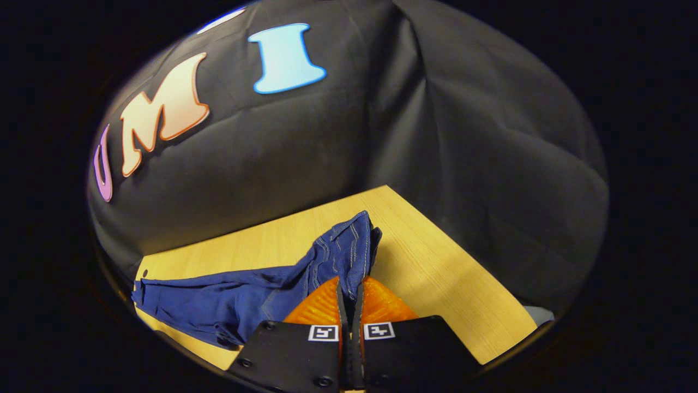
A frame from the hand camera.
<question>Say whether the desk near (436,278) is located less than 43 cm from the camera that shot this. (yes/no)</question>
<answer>Yes.</answer>
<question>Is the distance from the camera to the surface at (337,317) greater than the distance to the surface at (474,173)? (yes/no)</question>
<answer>No.</answer>
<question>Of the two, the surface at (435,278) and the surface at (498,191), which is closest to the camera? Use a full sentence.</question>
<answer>The nearer to the camera, of the surface at (435,278) and the surface at (498,191), is the surface at (435,278).</answer>
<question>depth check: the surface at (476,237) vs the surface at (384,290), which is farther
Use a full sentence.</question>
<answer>Comparing how far the surface at (476,237) and the surface at (384,290) are from the camera, the farther is the surface at (476,237).</answer>
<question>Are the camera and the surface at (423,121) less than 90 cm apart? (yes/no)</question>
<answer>Yes.</answer>
